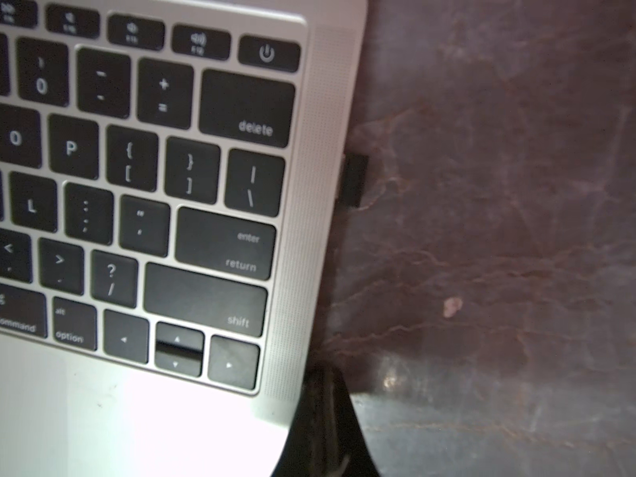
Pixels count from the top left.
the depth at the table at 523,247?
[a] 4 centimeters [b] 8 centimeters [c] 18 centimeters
[b]
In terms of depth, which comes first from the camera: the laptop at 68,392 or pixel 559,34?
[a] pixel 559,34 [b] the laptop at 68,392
[a]
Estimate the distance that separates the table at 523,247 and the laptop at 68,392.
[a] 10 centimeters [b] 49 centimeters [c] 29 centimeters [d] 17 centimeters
[d]
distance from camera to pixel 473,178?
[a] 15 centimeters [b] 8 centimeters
[b]
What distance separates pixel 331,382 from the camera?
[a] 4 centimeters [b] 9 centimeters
[b]
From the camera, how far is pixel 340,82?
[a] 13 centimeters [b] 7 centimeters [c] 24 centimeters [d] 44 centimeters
[b]
